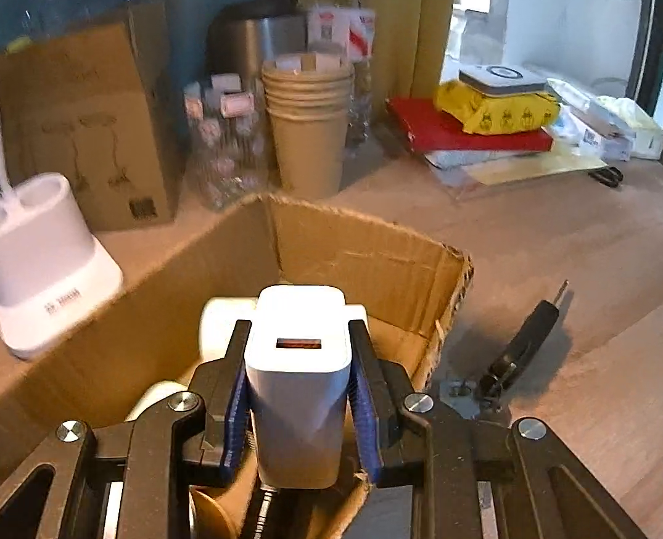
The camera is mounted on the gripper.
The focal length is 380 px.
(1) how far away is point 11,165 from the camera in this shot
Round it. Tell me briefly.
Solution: Looks like 22 cm.
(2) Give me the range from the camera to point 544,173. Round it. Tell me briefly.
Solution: Approximately 36 cm.
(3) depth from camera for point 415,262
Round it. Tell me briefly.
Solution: Roughly 19 cm.
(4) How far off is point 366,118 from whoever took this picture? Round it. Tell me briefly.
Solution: About 37 cm from the camera.
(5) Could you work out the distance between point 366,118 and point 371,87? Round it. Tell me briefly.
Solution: ~3 cm
